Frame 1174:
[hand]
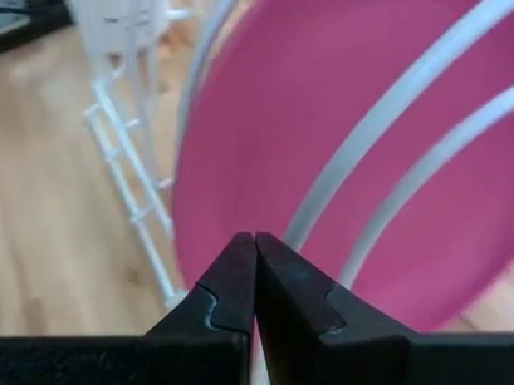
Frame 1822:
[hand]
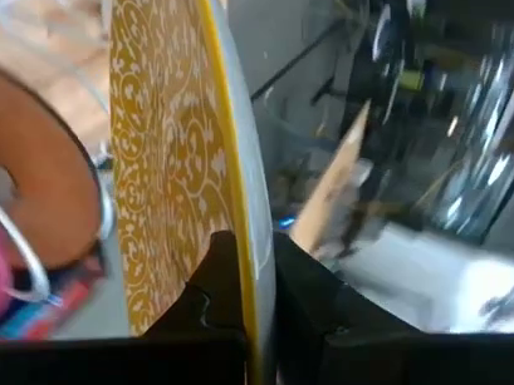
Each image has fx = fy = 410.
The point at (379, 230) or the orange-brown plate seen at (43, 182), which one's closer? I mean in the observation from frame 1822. The orange-brown plate seen at (43, 182)
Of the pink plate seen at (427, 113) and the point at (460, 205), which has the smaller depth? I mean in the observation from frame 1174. The pink plate seen at (427, 113)
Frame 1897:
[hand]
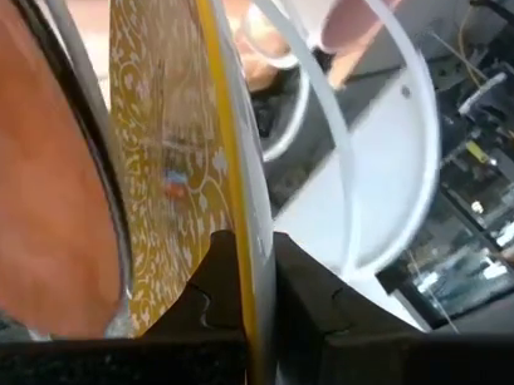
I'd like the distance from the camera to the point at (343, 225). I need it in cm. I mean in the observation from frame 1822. 394.3 cm
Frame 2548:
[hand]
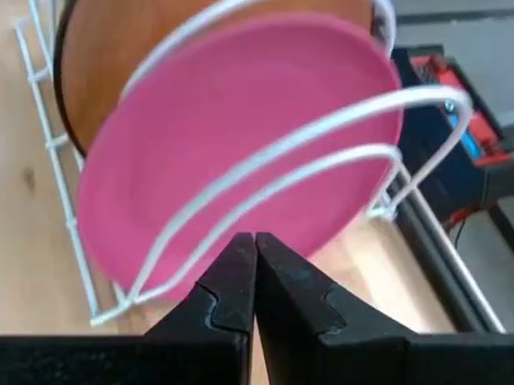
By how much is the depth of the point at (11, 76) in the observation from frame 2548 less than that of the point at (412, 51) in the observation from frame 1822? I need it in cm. 344.5 cm
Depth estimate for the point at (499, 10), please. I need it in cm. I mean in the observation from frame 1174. 8.5 cm
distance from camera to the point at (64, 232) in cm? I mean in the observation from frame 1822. 32.9 cm
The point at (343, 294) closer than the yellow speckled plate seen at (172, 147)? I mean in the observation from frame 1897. Yes
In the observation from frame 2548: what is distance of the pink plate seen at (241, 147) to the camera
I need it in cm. 21.7 cm
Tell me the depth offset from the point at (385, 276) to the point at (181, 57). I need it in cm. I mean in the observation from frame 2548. -17.0 cm
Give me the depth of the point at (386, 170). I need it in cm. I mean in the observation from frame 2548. 26.7 cm
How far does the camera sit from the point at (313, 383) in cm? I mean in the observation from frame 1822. 6.2 cm
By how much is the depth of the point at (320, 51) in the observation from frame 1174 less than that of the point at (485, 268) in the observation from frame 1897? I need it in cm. 428.1 cm
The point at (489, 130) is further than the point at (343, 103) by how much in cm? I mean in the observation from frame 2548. 91.4 cm
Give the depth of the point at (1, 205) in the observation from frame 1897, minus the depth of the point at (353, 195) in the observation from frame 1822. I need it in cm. -389.7 cm
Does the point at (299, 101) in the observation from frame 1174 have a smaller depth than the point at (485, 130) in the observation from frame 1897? Yes
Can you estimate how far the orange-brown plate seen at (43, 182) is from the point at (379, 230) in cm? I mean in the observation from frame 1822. 447.1 cm
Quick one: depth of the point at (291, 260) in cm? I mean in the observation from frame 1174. 8.8 cm
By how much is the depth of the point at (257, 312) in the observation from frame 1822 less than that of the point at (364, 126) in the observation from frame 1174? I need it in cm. 2.1 cm
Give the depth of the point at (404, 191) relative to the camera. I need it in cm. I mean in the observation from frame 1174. 12.1 cm
